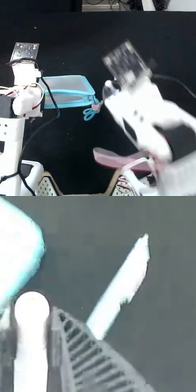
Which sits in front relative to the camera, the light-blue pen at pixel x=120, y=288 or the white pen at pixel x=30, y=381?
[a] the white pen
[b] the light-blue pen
[a]

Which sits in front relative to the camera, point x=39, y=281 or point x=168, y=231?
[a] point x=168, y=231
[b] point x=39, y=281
[b]

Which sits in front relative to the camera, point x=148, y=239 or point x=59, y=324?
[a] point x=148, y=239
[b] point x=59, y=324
[b]

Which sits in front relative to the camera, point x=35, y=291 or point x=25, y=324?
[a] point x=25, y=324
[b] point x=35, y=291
[a]

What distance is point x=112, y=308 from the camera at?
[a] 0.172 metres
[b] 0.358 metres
[b]

